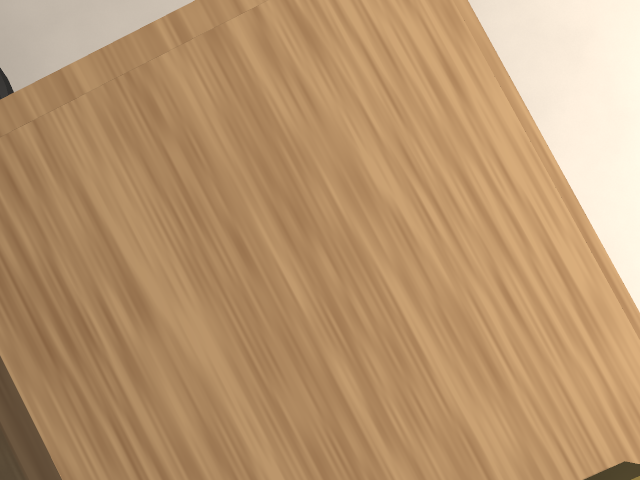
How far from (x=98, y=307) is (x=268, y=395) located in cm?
5.7

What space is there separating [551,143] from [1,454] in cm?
43.4

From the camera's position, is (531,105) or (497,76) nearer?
(497,76)

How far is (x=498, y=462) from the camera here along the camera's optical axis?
1.358ft

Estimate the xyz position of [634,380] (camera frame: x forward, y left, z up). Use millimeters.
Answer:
(417, -93, -41)

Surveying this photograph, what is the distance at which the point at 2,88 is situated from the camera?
2.809 feet

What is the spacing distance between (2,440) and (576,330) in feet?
0.899

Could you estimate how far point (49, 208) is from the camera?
0.422 meters

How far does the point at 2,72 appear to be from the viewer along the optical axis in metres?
0.875

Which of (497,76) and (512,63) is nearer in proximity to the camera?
(497,76)

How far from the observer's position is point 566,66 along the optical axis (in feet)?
2.926

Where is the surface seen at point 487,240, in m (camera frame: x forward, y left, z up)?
(0.421, -0.050, 0.000)

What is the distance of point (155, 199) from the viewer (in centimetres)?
42.2

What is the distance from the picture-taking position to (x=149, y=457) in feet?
1.358

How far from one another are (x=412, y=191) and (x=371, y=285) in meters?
0.031

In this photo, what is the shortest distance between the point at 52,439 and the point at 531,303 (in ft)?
0.480

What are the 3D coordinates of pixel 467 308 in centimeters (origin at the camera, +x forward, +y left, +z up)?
(41.9, -4.4, -2.0)

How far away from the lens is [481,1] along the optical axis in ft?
2.941

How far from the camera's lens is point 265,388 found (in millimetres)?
416

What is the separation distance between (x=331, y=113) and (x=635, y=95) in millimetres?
507

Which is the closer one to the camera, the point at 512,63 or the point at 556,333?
the point at 556,333
